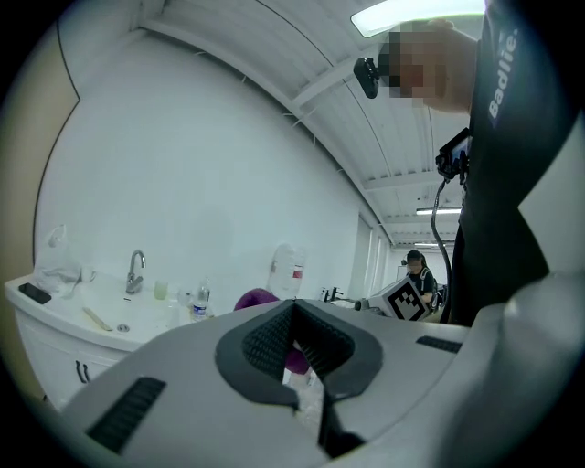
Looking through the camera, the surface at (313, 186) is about 160cm away.
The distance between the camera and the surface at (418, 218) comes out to 296cm.
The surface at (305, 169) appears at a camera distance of 152cm.
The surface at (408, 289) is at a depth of 15cm.
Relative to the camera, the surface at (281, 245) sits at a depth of 116cm.
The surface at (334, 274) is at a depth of 193cm.
